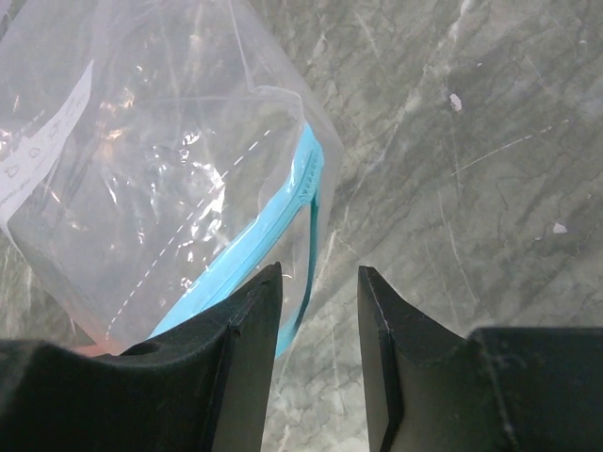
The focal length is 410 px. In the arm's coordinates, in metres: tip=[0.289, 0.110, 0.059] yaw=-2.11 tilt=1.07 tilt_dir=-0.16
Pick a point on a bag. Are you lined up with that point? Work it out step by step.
Bag: at (144, 151)
Spot straight below the gripper: (385, 271)
Gap right in the image ≈ -0.174 m
Gap up in the image ≈ 0.078 m
Image right, in the arm's axes = (cos(yaw), sin(yaw)) = (cos(-2.11), sin(-2.11)) = (-0.513, -0.858)
Image up, in the arm's axes = (-sin(yaw), cos(yaw)) = (0.858, -0.513)
Move = gap right × image right + gap up × image up = -0.174 × (-0.513, -0.858) + 0.078 × (0.858, -0.513) = (0.156, 0.109) m
Target = tip + move = (0.289, 0.110) + (0.156, 0.109) = (0.445, 0.219) m
Distance to move = √(0.156² + 0.109²) = 0.190 m
Lined up (within 0.02 m)? 0.190 ≥ 0.02, so no
